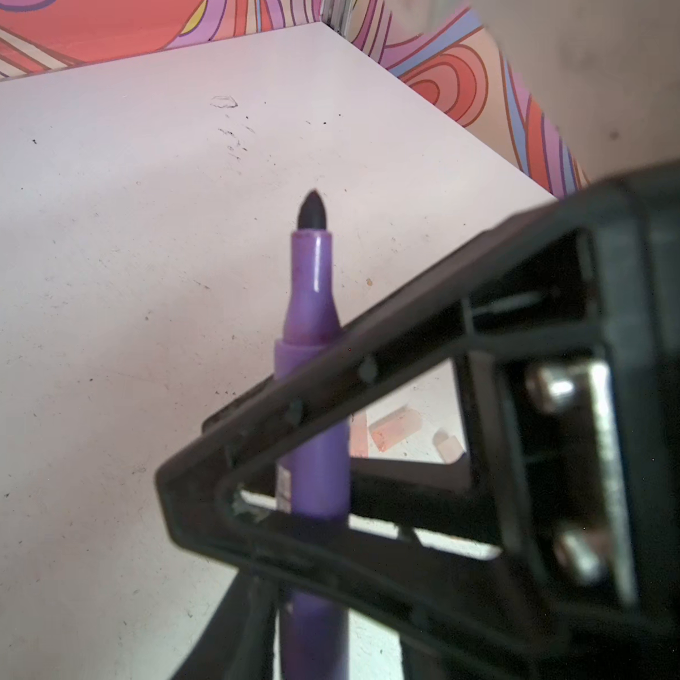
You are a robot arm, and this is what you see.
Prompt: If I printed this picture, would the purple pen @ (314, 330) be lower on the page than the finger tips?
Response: No.

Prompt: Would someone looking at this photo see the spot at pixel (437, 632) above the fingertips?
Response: No.

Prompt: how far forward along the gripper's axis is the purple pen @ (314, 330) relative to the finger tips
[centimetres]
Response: 1.1 cm.

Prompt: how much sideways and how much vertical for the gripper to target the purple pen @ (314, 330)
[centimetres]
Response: Left: 0.4 cm; up: 5.2 cm.

